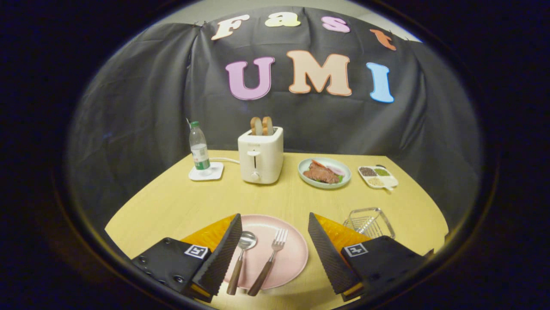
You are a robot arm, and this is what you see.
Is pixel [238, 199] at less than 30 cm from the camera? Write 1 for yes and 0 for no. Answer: 0
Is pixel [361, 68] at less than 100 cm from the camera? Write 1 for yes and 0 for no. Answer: 1
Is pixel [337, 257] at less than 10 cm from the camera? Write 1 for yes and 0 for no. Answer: 1
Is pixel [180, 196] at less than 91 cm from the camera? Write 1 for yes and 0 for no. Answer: 1
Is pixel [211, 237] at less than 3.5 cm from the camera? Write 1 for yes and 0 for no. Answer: 0
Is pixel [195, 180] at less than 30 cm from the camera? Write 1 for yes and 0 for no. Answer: 0
